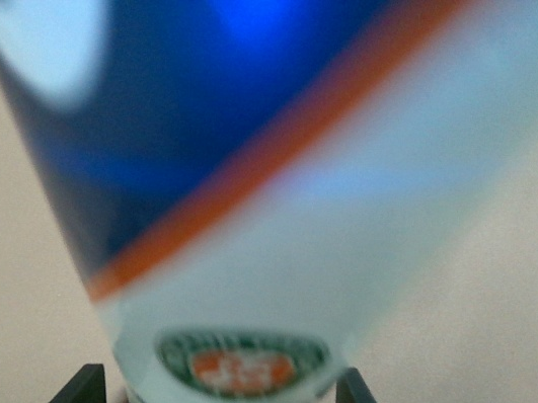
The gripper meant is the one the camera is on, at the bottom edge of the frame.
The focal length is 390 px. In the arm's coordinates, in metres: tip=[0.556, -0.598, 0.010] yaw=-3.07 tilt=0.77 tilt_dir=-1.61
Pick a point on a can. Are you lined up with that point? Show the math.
Can: pixel (254, 203)
Spot straight below the gripper: (222, 395)
Offset right in the picture ≈ 0.003 m
Offset up in the picture ≈ 0.019 m
Picture right, in the arm's axes = (cos(yaw), sin(yaw)) = (cos(-3.07), sin(-3.07)) = (-0.997, -0.072)
Picture up, in the arm's axes = (-sin(yaw), cos(yaw)) = (0.072, -0.997)
Move = offset right × picture right + offset up × picture up = 0.003 × (-0.997, -0.072) + 0.019 × (0.072, -0.997) = (-0.002, -0.019) m
New position = tip + move = (0.556, -0.598) + (-0.002, -0.019) = (0.554, -0.617) m
Length of the move = √((-0.002)² + (-0.019)²) = 0.019 m
Lined up (within 0.02 m)? 0.019 < 0.02, so yes
